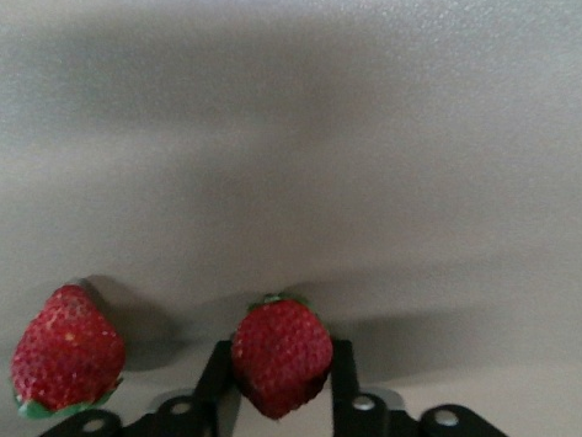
[INFO] lens-to-neighbour strawberry at (68, 346) distance: 14.3 cm
[INFO] the neighbour strawberry at (68, 346) to the gripped strawberry at (281, 362) straight line: 6.2 cm
[INFO] depth excess of pixel (73, 185) over pixel (497, 3): 2.7 cm
[INFO] spatial distance pixel (497, 3) to pixel (469, 22): 0.8 cm
[INFO] farther item, pixel (115, 415) vs pixel (345, 348): pixel (345, 348)
[INFO] nearer of pixel (91, 330) and pixel (156, 385): pixel (91, 330)
[INFO] dist pixel (345, 348) to pixel (91, 330): 7.7 cm
